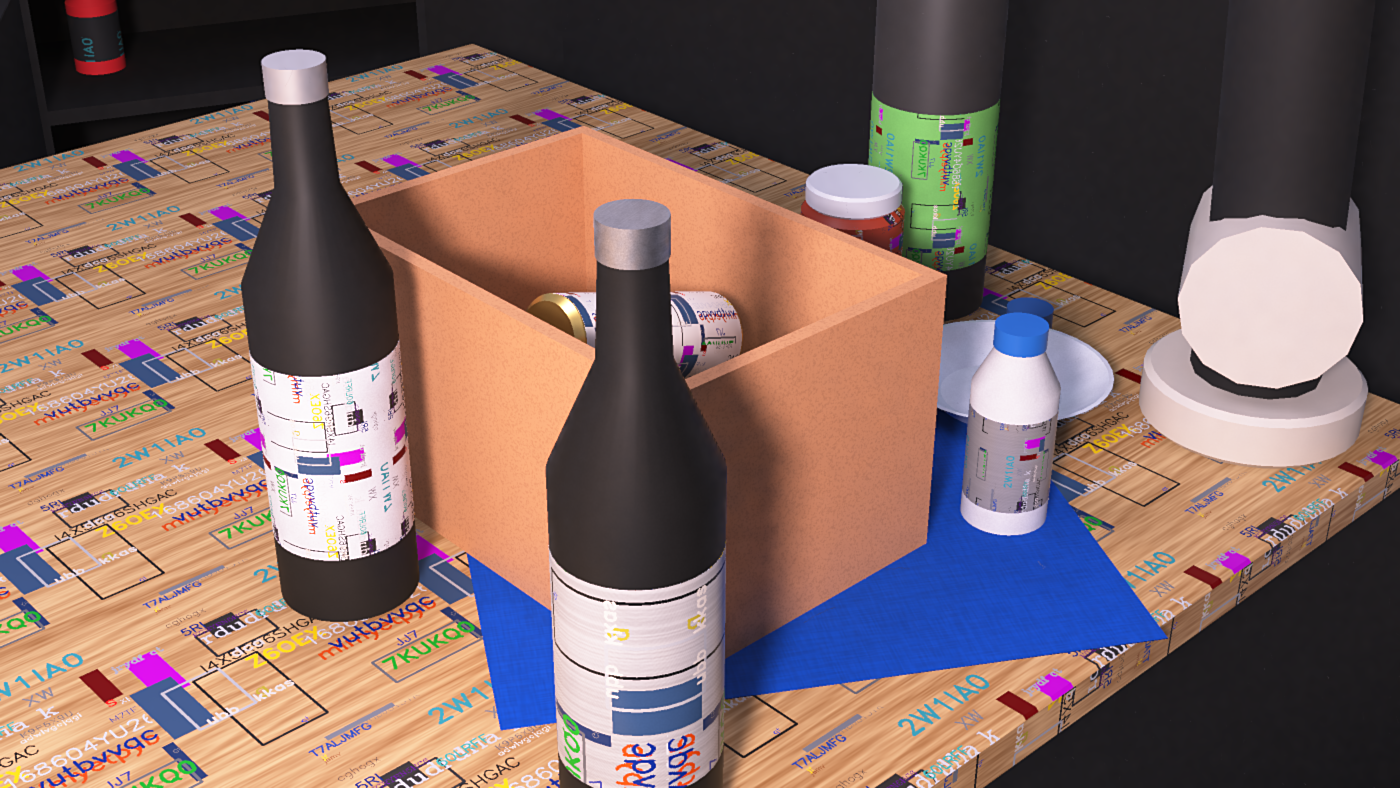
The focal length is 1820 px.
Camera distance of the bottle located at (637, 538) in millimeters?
roughly 732 mm

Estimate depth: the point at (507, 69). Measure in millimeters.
roughly 1762 mm

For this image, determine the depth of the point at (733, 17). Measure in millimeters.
roughly 1720 mm

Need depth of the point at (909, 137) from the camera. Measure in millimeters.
roughly 1228 mm

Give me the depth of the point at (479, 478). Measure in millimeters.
roughly 994 mm

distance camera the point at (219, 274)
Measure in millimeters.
roughly 1355 mm

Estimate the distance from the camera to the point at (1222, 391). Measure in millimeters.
roughly 1131 mm

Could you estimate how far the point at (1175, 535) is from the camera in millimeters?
roughly 1052 mm

